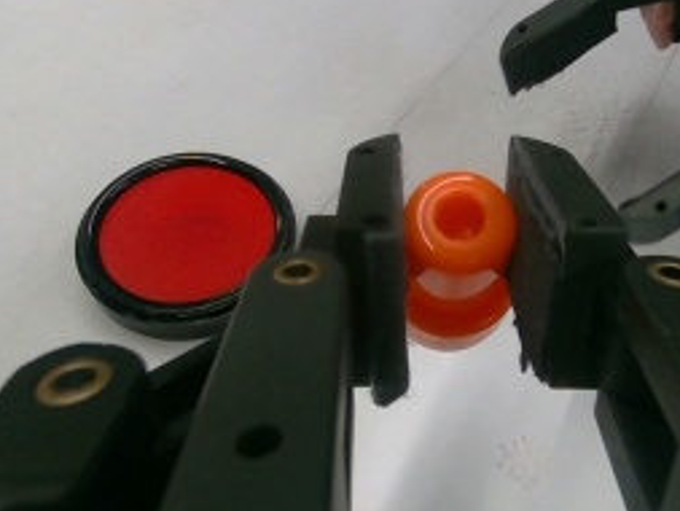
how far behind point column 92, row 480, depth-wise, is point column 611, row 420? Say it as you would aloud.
One inch.
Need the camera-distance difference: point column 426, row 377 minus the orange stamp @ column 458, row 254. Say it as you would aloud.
Three inches.
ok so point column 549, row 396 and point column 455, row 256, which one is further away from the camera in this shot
Point column 549, row 396.
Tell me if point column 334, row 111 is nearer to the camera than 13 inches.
Yes.
